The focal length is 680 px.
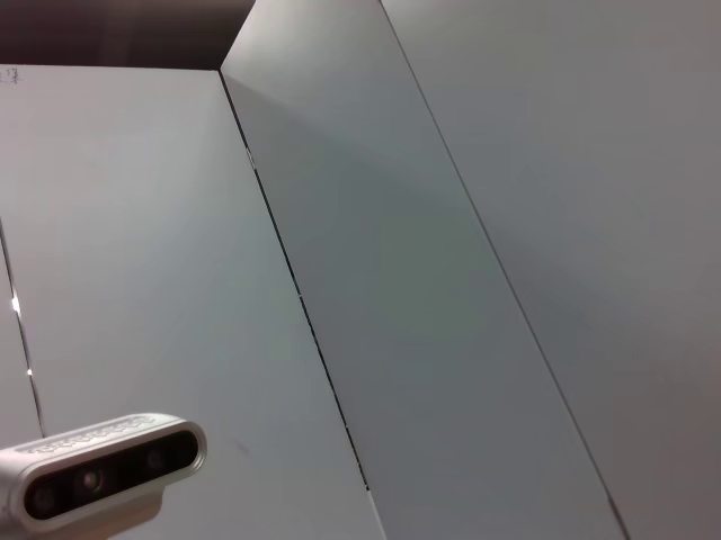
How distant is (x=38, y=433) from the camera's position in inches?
33.04

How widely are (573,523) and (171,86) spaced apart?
89.6 cm

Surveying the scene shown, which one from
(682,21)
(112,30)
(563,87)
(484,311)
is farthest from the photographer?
(112,30)

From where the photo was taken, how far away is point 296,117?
1.02 meters

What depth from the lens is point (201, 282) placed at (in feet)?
3.33

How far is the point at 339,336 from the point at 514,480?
345mm

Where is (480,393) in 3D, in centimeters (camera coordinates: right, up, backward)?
(12.9, -14.0, -78.4)

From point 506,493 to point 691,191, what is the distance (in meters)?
0.40

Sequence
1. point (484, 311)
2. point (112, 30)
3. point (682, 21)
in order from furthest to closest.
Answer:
point (112, 30), point (484, 311), point (682, 21)

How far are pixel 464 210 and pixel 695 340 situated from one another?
28.0 cm

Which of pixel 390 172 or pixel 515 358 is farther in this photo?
pixel 390 172

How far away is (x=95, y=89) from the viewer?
42.33 inches

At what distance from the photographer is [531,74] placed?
0.66m

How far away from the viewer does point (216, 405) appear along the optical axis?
3.113 feet

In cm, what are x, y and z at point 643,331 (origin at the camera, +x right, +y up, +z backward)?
(24.3, -5.3, -60.7)

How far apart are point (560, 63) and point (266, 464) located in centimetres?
64.0

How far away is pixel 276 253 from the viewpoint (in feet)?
3.59

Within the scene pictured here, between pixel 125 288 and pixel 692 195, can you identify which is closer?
pixel 692 195

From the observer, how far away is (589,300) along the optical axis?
0.65m

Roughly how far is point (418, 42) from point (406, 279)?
284 millimetres

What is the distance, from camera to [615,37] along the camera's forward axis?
584 millimetres

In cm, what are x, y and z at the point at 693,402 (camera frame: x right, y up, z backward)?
(27.4, -11.0, -58.1)

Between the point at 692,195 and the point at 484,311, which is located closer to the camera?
the point at 692,195
